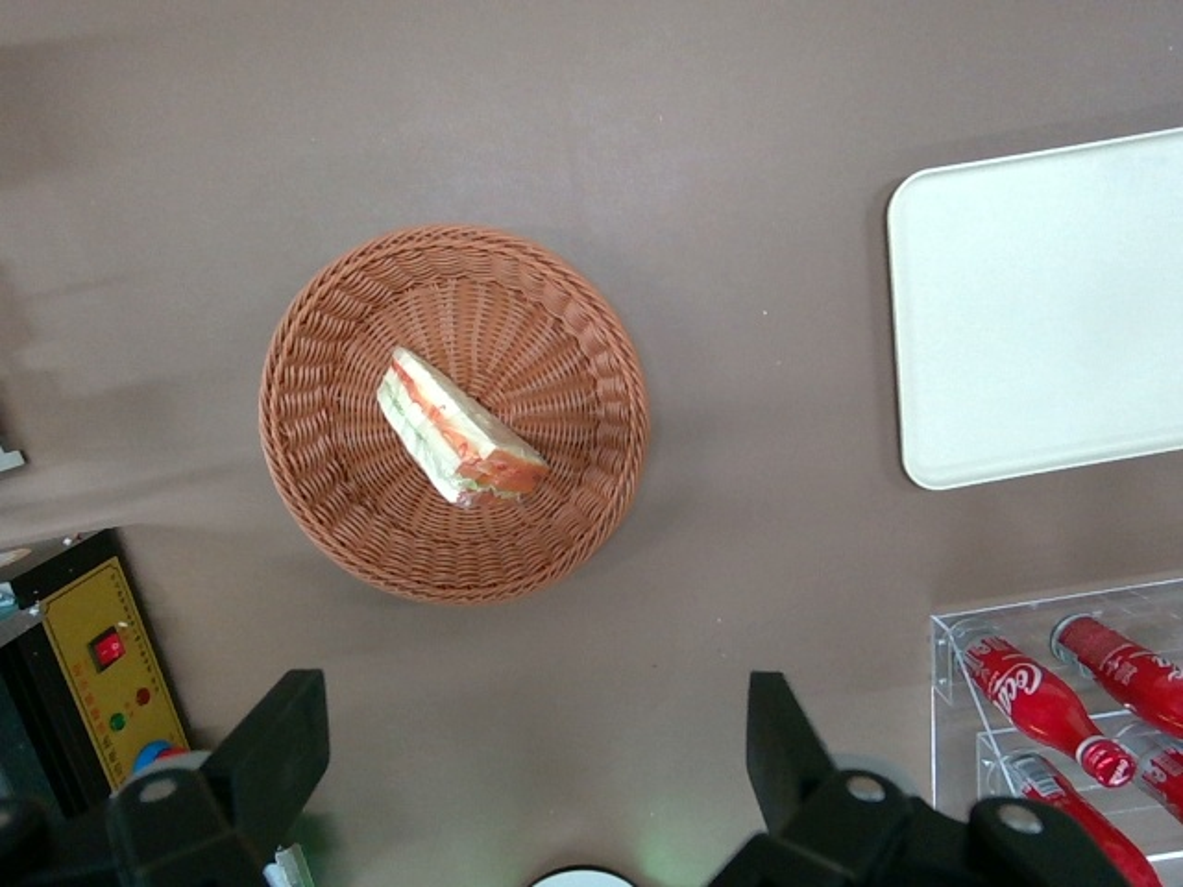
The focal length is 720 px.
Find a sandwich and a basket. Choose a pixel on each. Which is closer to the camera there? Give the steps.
Sandwich: pixel (459, 431), depth ≈ 49.1 cm
Basket: pixel (553, 352), depth ≈ 57.6 cm
Comparison: 49.1 < 57.6
Closer to the camera: sandwich
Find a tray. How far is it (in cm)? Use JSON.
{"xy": [1045, 307], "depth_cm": 59.5}
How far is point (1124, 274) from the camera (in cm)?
59.0
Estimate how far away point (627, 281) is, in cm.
57.8
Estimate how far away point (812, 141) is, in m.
0.559
